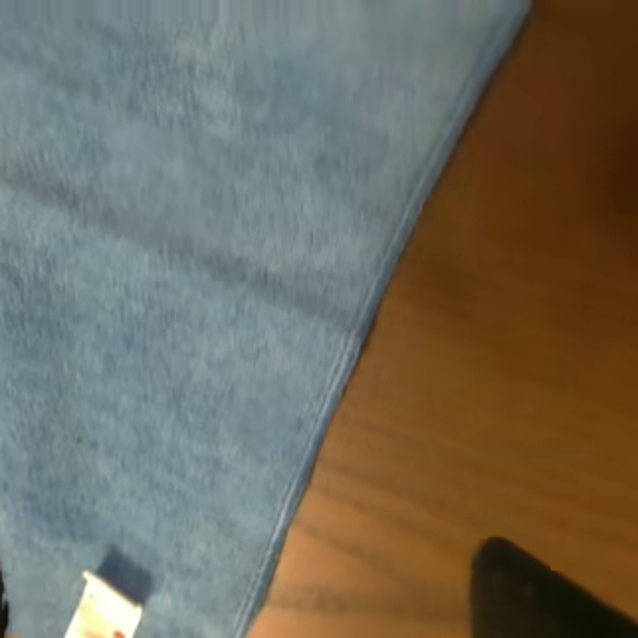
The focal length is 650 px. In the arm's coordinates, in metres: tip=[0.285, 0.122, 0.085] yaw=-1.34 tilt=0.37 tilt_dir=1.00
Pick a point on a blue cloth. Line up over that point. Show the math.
Blue cloth: at (6, 228)
Going straight down, the gripper lands at: (318, 420)
Gap right in the image ≈ -0.100 m
Gap up in the image ≈ 0.056 m
Image right, in the arm's axes = (cos(yaw), sin(yaw)) = (cos(-1.34), sin(-1.34)) = (0.229, -0.973)
Image up, in the arm's axes = (-sin(yaw), cos(yaw)) = (0.973, 0.229)
Move = gap right · image right + gap up · image up = -0.100 · (0.229, -0.973) + 0.056 · (0.973, 0.229) = (0.032, 0.110) m
New position = tip + move = (0.285, 0.122) + (0.032, 0.110) = (0.317, 0.232) m
Length of the move = √(0.032² + 0.110²) = 0.115 m
Lined up before the move (within 0.02 m)? 0.115 ≥ 0.02, so no
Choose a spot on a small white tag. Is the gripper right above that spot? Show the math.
Small white tag: at (100, 633)
Going straight down, the gripper lands at: (318, 420)
Gap right in the image ≈ -0.075 m
Gap up in the image ≈ -0.083 m
Image right, in the arm's axes = (cos(yaw), sin(yaw)) = (cos(-1.34), sin(-1.34)) = (0.229, -0.973)
Image up, in the arm's axes = (-sin(yaw), cos(yaw)) = (0.973, 0.229)
Move = gap right · image right + gap up · image up = -0.075 · (0.229, -0.973) + (-0.083) · (0.973, 0.229) = (-0.098, 0.054) m
New position = tip + move = (0.285, 0.122) + (-0.098, 0.054) = (0.187, 0.176) m
Length of the move = √((-0.098)² + 0.054²) = 0.112 m
Lined up (within 0.02 m)? 0.112 ≥ 0.02, so no
